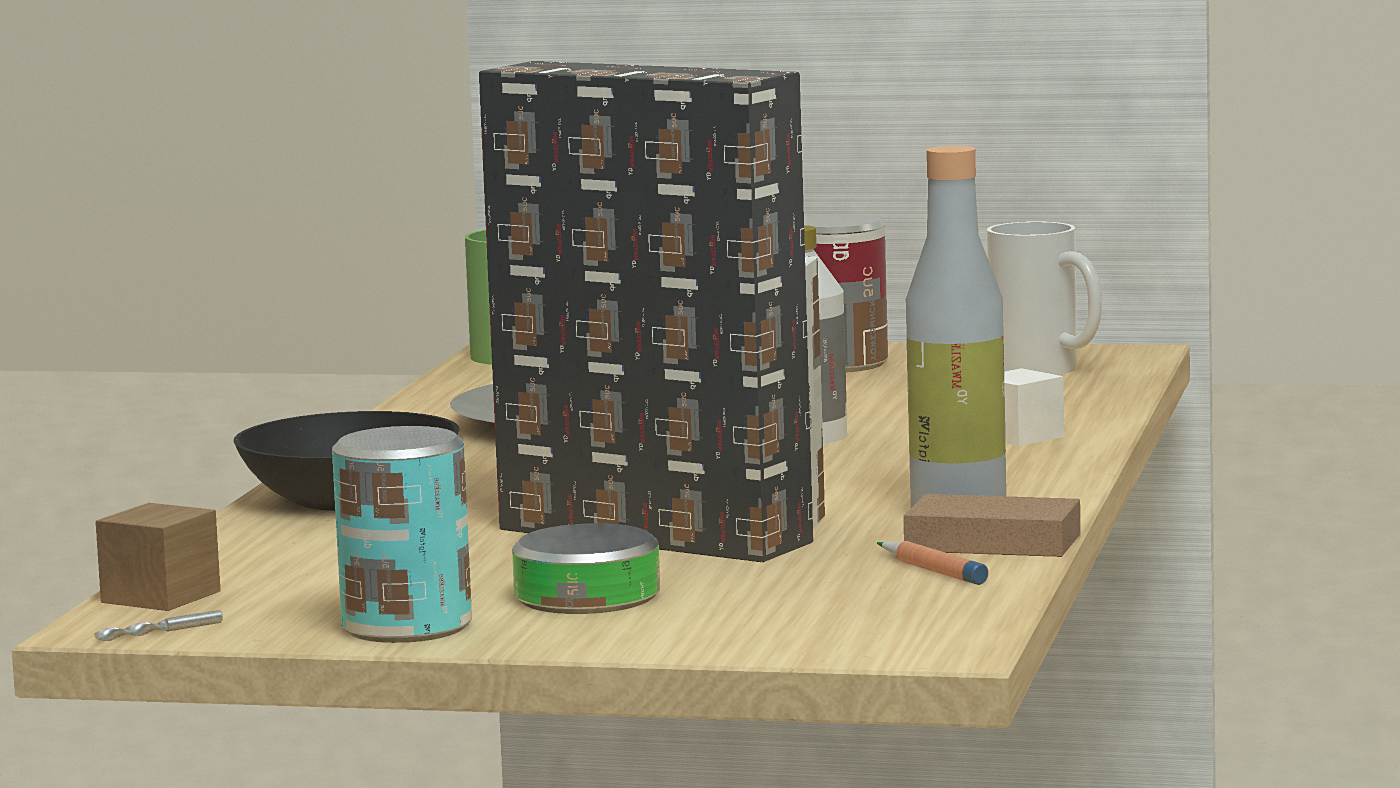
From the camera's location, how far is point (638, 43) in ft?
10.04

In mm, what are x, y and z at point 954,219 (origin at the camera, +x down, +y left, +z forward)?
(-107, -156, 2373)

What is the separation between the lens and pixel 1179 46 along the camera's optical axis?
2966 millimetres

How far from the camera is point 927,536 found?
7.648 ft

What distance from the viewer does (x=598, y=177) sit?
2.34 metres

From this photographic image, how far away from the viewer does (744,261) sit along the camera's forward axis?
7.508 feet

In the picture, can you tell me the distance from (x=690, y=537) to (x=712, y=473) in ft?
0.15

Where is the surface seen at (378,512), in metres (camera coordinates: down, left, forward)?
(0.066, 0.178, 2.150)

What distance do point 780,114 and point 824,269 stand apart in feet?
1.18

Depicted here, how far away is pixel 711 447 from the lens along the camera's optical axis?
7.633 ft

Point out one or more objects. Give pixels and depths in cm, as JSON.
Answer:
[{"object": "box", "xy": [649, 302], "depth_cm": 233.2}, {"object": "can", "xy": [402, 533], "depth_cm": 215.1}]

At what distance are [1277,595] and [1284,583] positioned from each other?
2.78 inches

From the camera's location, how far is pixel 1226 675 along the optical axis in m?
5.14

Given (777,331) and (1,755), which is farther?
(1,755)

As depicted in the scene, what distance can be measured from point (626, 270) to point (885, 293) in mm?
599

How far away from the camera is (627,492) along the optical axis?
2.37m

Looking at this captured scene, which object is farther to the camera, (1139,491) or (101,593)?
(1139,491)

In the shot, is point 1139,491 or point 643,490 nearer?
point 643,490
